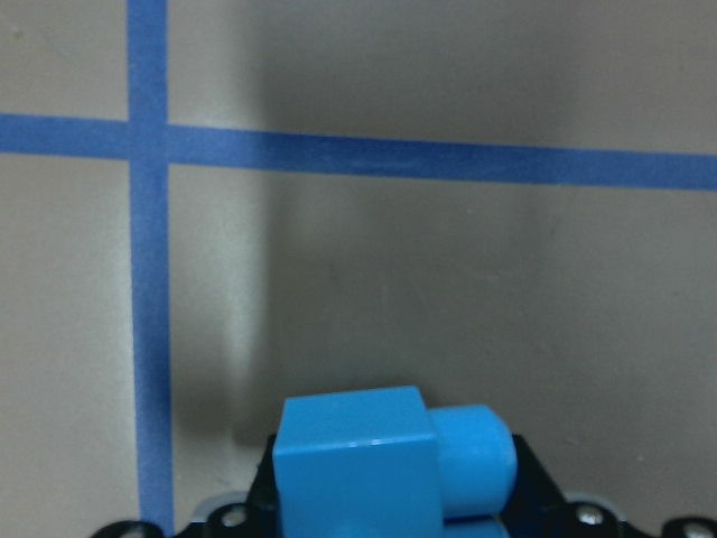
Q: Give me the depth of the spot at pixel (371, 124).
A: 5.4 in.
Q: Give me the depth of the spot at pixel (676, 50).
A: 5.5 in.
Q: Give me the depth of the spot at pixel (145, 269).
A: 5.5 in.
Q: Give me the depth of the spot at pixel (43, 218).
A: 5.3 in.
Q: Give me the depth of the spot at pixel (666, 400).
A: 6.2 in.
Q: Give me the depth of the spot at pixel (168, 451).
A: 5.8 in.
